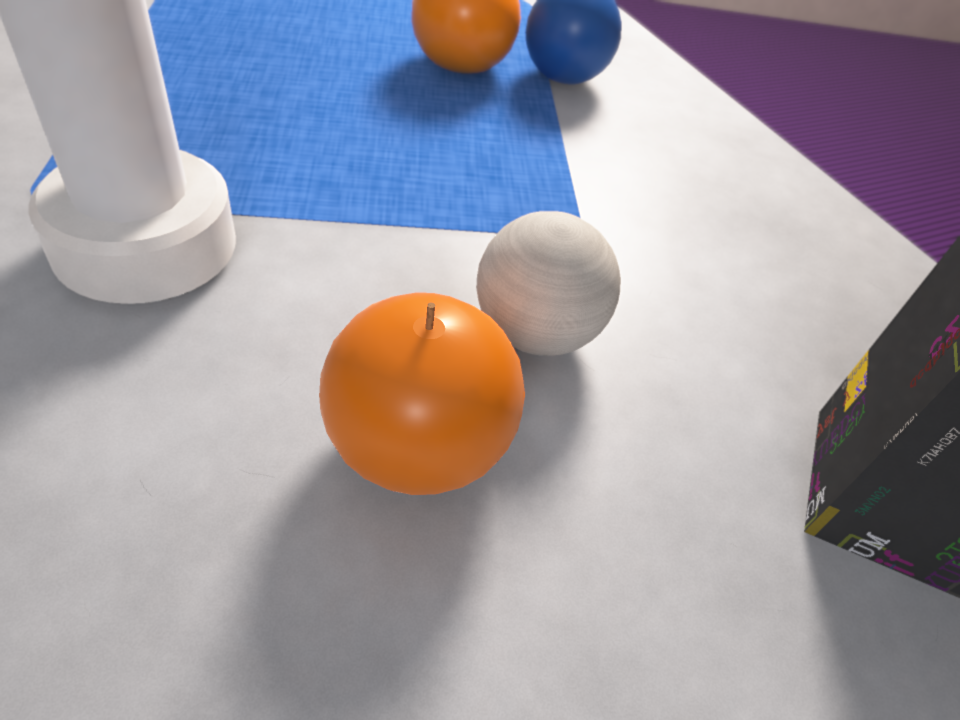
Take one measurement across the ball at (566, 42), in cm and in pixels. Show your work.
Real size ≈ 6.2 cm
Endpoints: (526, 42), (619, 42)
Size in pixels = 619 - 526 = 93 px
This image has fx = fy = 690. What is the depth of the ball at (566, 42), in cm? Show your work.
Distance from the camera = focal length · real size / size in pixels = 690 · 6.2 / 93 = 46.0 cm
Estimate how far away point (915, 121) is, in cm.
219.5
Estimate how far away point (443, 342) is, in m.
0.225
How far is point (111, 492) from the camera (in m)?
0.249
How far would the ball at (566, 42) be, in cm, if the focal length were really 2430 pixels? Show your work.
Distance from the camera = focal length · real size / size in pixels = 2430 · 6.2 / 93 = 162.0 cm
